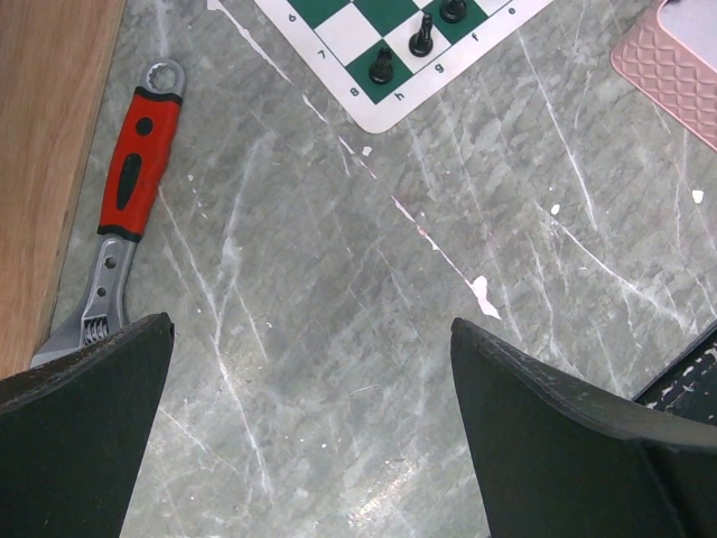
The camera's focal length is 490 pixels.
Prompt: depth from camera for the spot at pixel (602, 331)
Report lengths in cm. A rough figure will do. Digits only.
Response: 35

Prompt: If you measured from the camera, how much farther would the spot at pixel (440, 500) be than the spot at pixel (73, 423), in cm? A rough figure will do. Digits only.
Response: 24

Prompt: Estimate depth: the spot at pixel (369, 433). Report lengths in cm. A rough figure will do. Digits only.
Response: 33

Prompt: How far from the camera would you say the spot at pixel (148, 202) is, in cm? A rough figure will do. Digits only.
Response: 33

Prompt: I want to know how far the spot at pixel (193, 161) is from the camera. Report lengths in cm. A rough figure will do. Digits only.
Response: 34

